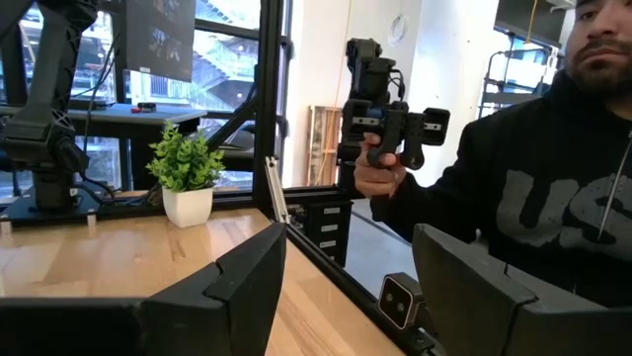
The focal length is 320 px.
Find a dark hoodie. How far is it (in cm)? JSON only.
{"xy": [534, 188], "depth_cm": 51.0}
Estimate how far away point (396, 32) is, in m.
3.276
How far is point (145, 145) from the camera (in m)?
0.915
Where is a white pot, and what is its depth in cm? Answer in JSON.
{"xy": [190, 204], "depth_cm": 55.2}
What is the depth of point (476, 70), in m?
3.088
